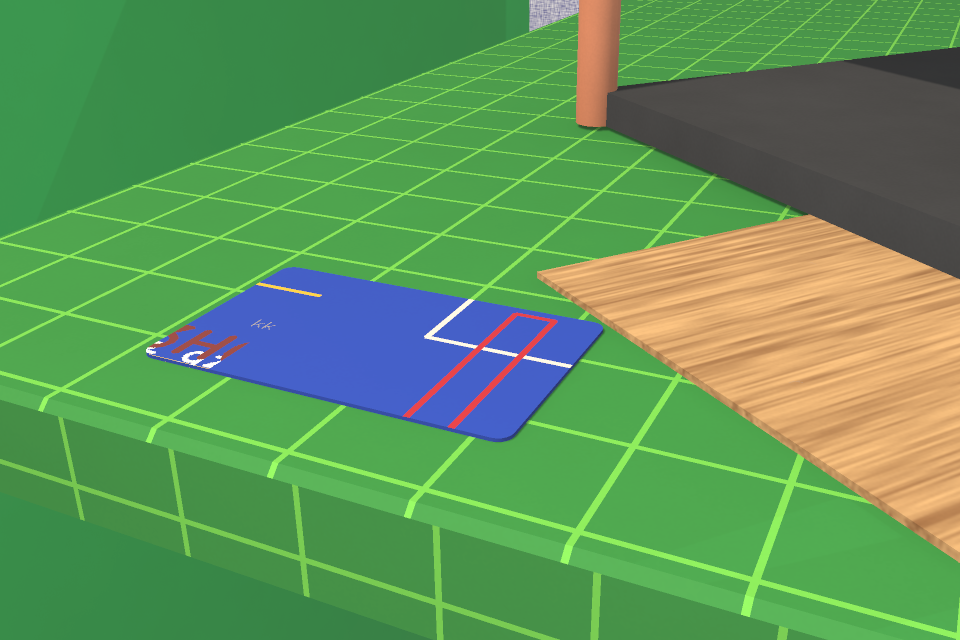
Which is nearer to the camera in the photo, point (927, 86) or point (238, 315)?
point (238, 315)

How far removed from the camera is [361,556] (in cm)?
17.5

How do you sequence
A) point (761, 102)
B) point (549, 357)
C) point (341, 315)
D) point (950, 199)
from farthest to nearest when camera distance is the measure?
point (761, 102) > point (950, 199) > point (341, 315) > point (549, 357)

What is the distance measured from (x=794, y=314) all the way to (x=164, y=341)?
0.458 feet

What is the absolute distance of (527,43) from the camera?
554 millimetres

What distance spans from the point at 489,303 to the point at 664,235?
67mm

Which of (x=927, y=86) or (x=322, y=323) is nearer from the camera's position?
(x=322, y=323)

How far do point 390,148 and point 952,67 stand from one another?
0.760ft

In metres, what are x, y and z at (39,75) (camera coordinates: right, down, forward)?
(-0.191, -0.106, 0.441)

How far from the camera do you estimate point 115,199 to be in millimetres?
315

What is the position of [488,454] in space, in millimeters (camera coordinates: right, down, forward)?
(2, 24, 180)

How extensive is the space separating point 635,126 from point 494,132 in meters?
0.054

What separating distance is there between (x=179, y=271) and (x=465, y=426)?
0.109m

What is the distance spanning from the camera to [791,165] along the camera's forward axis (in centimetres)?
29.2

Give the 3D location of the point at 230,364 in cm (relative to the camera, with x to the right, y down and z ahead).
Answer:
(-5.2, 0.9, 21.1)

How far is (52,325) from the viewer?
9.11 inches

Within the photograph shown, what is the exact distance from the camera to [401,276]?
0.255 meters

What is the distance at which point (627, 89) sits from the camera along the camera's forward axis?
381mm

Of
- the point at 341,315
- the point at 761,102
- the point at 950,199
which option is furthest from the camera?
the point at 761,102

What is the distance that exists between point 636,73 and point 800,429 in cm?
32.5

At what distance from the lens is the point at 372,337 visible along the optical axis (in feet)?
0.728

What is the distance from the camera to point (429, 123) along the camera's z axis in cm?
39.6
